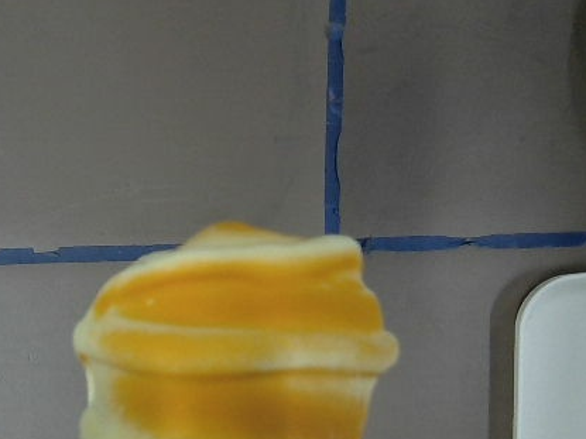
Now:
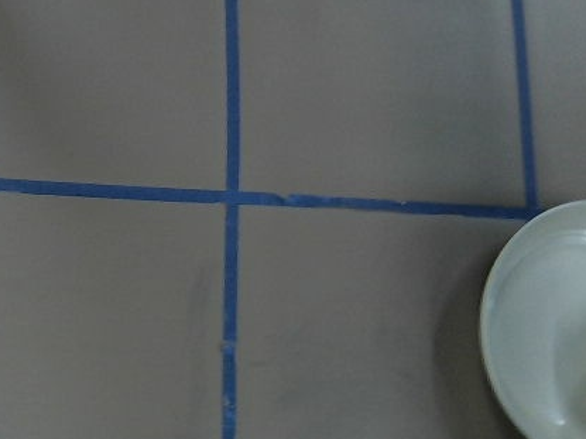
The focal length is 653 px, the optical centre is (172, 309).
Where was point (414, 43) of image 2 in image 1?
out of view
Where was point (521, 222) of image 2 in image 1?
out of view
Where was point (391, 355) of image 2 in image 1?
[523, 35]
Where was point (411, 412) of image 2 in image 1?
[538, 104]
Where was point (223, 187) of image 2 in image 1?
out of view
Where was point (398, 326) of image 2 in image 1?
[535, 0]
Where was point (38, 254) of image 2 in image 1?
out of view
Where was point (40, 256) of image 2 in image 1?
out of view
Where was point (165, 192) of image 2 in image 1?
out of view
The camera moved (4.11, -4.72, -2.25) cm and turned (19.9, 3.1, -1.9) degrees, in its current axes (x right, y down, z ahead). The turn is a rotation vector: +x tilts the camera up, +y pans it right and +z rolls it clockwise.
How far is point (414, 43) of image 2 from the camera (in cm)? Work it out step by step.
Match in image 1: out of view, so can't triangulate
Estimated depth ≈ 51.0 cm
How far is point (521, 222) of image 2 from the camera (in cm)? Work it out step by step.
Match in image 1: out of view, so can't triangulate
Estimated depth ≈ 50.3 cm
